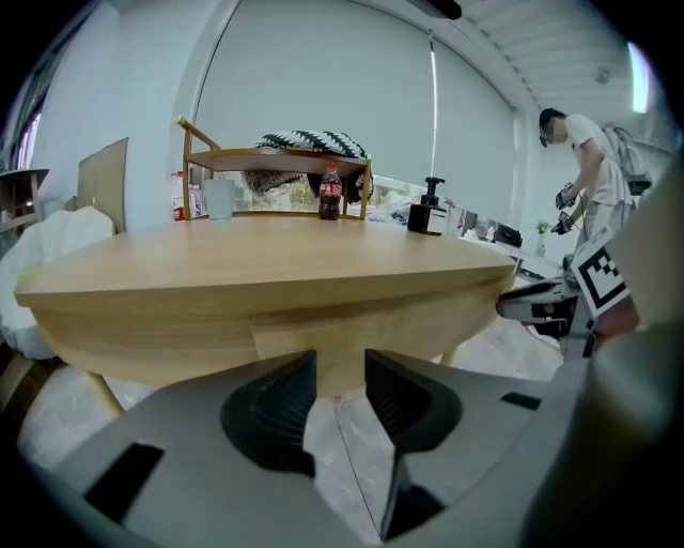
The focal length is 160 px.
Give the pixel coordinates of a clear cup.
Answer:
(220, 199)

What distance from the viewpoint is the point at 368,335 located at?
0.348 feet

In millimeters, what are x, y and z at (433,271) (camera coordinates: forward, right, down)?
(106, 66, -2)

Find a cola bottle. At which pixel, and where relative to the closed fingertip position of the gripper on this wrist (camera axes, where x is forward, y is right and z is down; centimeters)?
(328, 195), offset (30.4, -4.1, -26.9)

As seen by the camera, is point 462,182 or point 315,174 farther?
point 462,182

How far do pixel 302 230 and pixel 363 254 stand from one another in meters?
0.104

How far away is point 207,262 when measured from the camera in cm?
8.0

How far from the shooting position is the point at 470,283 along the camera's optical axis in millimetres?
132

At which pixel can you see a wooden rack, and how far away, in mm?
[277, 161], 504 mm

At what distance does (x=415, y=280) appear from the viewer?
10.9 cm

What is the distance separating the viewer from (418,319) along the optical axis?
11.7 centimetres

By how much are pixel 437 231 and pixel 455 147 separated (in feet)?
4.805

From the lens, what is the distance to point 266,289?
0.066 metres

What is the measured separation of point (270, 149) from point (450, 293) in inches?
23.50

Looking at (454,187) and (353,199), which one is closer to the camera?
(353,199)

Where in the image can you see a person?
(594,172)

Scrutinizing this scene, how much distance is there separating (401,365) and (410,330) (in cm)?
5.4

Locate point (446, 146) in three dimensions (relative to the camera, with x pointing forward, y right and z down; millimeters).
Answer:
(1016, 897, -1093)

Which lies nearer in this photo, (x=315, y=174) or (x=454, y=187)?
(x=315, y=174)

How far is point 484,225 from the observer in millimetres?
1546

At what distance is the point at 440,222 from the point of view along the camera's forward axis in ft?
1.133
